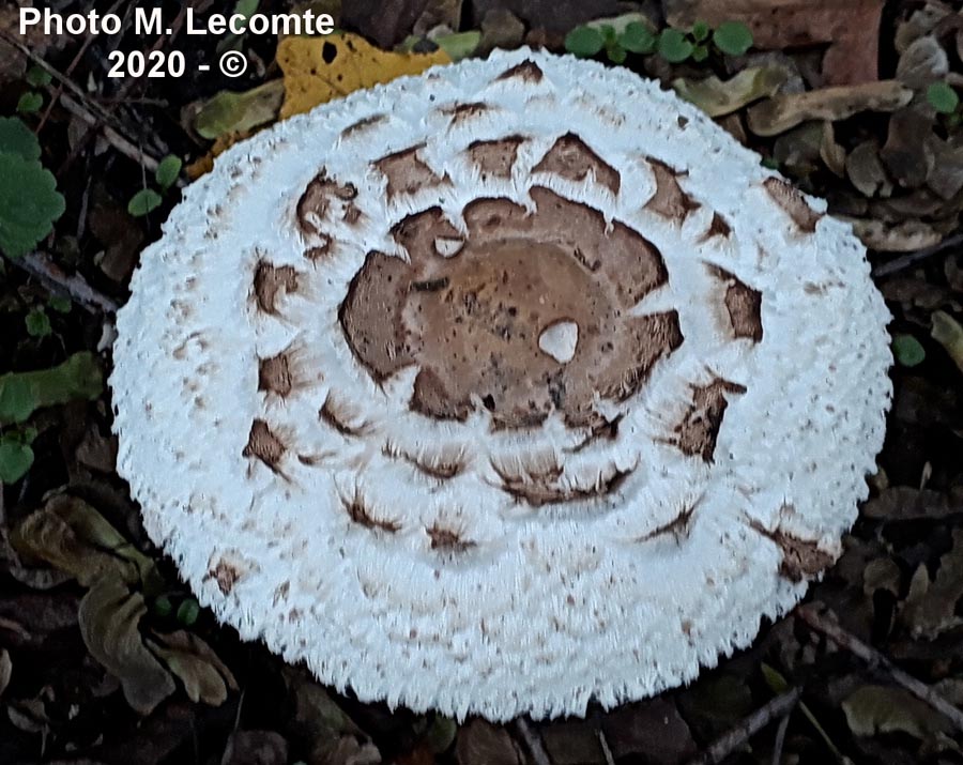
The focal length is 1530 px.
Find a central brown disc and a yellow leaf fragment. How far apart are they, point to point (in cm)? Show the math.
Central brown disc: pixel (511, 311), depth: about 22.7 cm
Yellow leaf fragment: pixel (341, 69), depth: about 29.5 cm
Offset across the image: about 5.9 cm
Depth offset = 29.5 - 22.7 = 6.8 cm
Distance = sqrt(offset across the image^2 + depth offset^2) = sqrt(5.9^2 + 6.8^2) = 9.0 cm
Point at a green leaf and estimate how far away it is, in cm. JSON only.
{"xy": [240, 110], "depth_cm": 29.8}
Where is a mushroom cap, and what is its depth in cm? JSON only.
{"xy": [502, 392], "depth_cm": 22.5}
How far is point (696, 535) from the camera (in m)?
0.231
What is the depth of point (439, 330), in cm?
22.7
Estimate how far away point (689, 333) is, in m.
0.229
